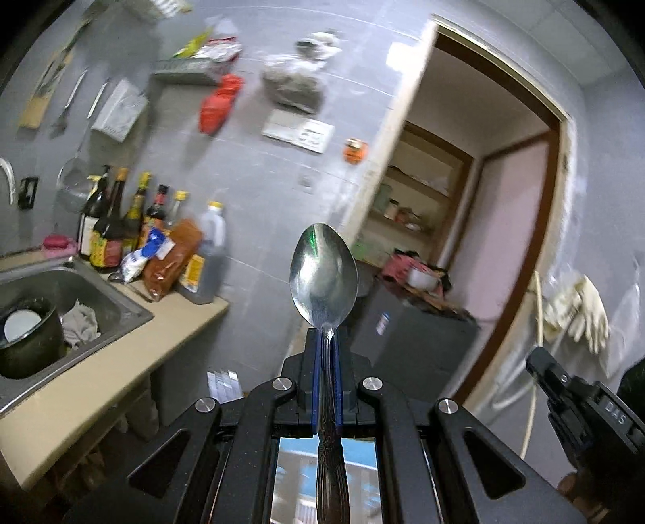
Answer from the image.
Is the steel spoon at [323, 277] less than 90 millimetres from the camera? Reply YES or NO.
NO
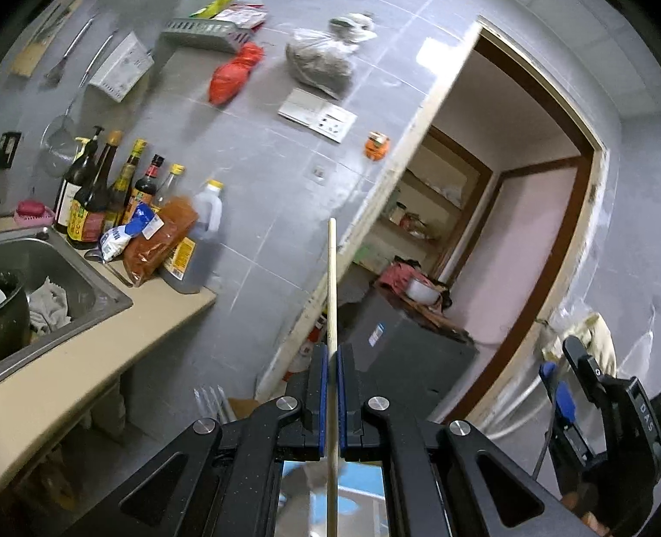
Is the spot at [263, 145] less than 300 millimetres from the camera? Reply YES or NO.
NO
